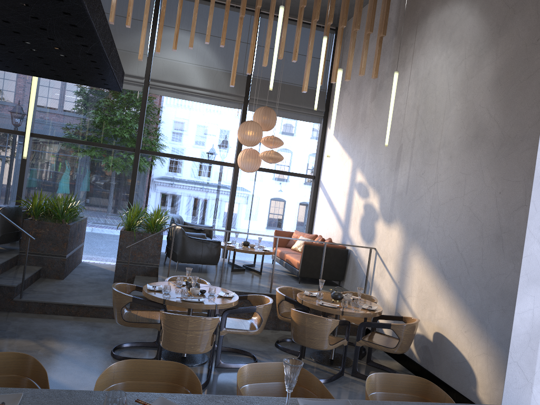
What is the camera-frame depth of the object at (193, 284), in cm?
512.7
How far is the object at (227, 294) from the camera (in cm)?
542.4
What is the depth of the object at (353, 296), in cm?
634.5
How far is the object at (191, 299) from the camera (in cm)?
498.0
